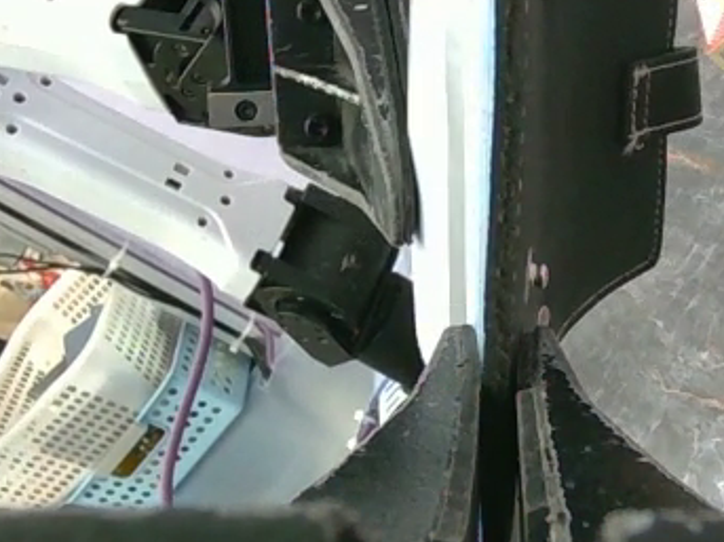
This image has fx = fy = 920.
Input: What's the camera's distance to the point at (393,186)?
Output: 179 mm
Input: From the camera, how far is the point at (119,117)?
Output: 535 mm
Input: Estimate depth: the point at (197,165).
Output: 543 mm
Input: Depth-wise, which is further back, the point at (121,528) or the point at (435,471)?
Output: The point at (435,471)
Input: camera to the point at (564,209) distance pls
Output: 130 mm
